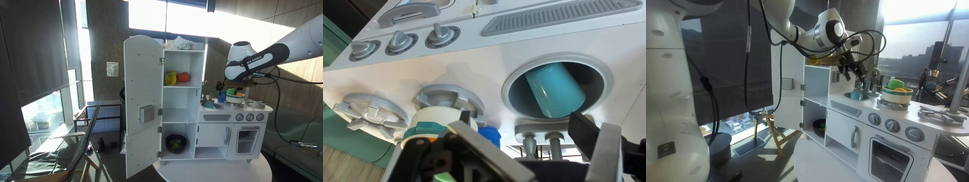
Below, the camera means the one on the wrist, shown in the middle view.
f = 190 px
Q: The surface at (414, 172) or the round sink located at (508, 101), which one's closer?
A: the round sink located at (508, 101)
B: the surface at (414, 172)
A: B
Q: the depth at the surface at (346, 82)?
A: 14.7 cm
B: 31.3 cm
C: 3.3 cm
D: 6.9 cm
A: B
Q: which of the surface at (447, 140) and the surface at (569, 71) does the camera see from farther away
A: the surface at (569, 71)
B: the surface at (447, 140)
A: A
